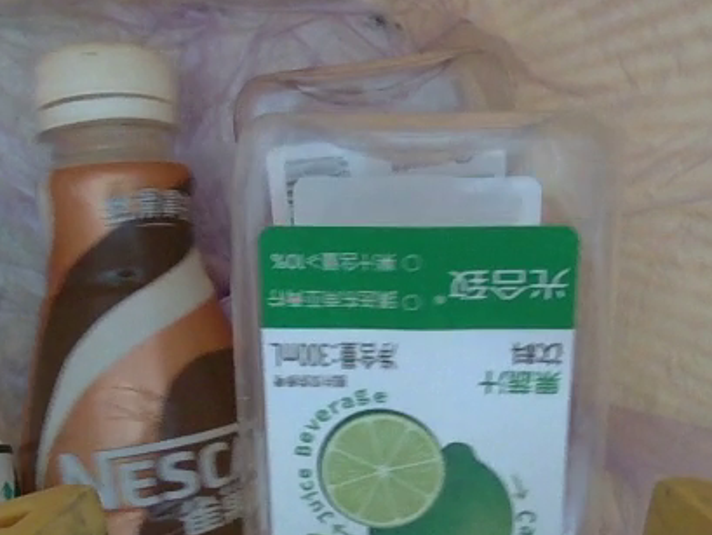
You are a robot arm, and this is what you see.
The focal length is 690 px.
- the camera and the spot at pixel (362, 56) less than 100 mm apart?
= No.
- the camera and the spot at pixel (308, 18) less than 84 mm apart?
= No.
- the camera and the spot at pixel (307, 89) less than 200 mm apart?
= Yes.
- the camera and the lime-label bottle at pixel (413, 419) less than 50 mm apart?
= No.
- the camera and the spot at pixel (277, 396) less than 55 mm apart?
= No.
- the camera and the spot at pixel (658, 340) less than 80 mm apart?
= No.
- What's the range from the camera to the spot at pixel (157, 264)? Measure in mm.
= 150
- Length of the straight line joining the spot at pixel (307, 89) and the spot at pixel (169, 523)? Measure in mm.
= 99
